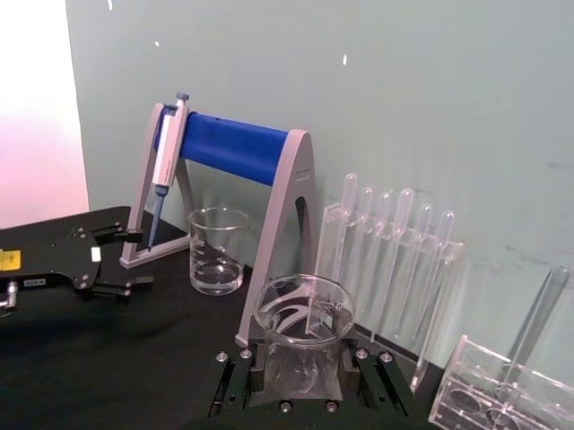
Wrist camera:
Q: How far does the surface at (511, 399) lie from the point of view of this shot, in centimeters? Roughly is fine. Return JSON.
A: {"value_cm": 39}
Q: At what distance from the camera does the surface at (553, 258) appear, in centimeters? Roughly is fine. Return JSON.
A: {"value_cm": 35}
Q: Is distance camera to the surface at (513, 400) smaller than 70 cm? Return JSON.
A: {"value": true}
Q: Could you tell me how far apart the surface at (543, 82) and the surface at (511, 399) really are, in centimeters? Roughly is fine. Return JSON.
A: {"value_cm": 33}
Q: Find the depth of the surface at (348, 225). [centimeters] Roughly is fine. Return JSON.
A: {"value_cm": 41}
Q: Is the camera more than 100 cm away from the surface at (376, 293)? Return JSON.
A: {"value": false}
